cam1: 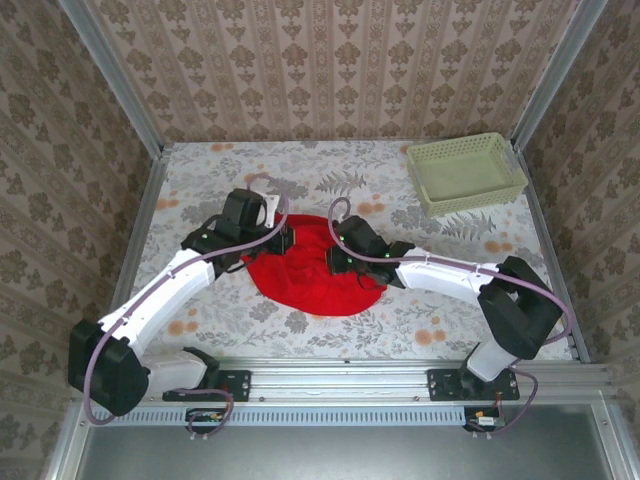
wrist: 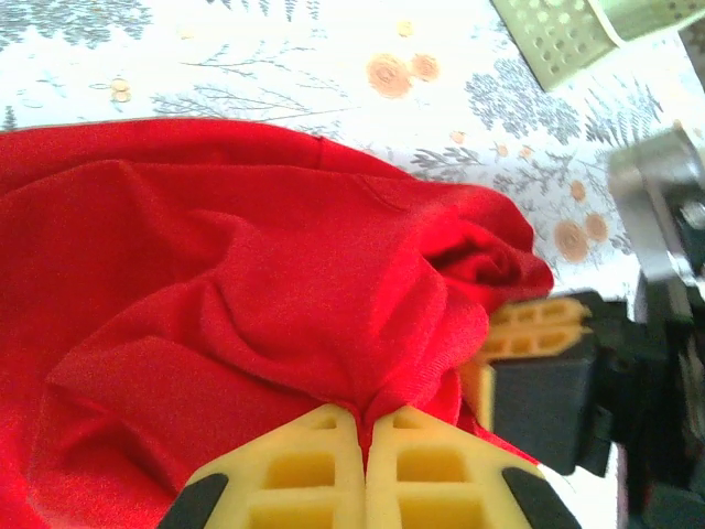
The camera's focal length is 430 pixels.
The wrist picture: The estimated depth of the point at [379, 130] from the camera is 33.3 cm.
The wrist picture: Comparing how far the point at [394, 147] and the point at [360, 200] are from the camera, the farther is the point at [394, 147].
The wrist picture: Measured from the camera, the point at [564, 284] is 37.3 cm away.
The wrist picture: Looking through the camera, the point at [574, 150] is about 42.2 cm away.
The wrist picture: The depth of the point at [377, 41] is 35.4 cm.
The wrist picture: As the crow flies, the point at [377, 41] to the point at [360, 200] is 16.8 cm.
